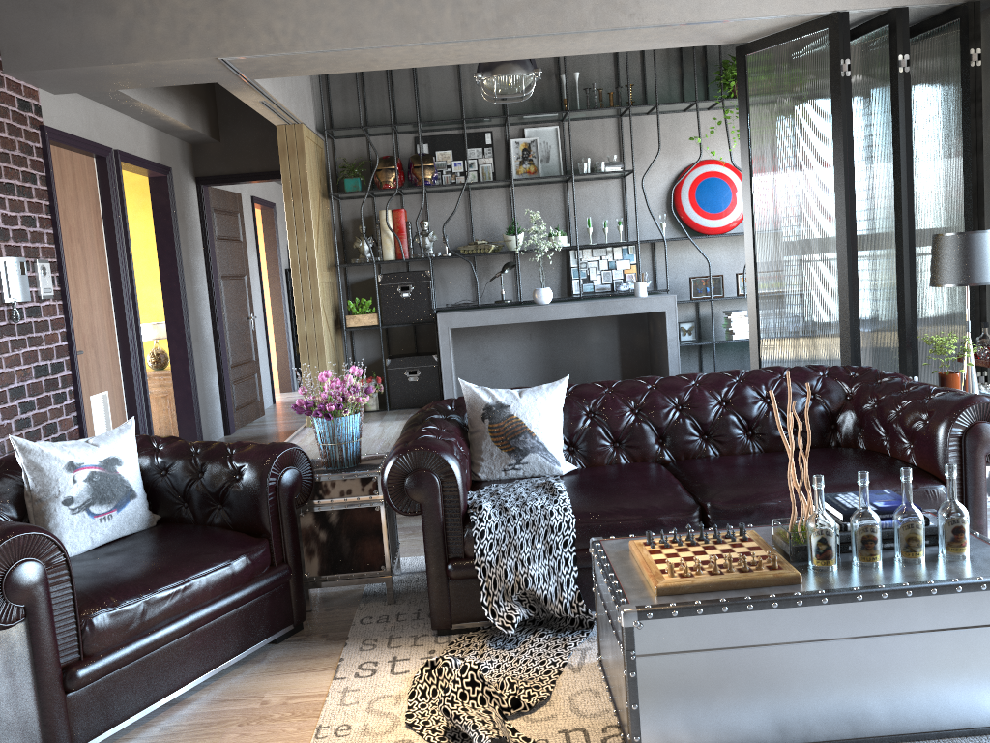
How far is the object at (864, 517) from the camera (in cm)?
258.0
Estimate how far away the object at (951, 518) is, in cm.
258.4
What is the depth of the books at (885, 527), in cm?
283.1
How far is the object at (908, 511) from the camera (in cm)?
258.2
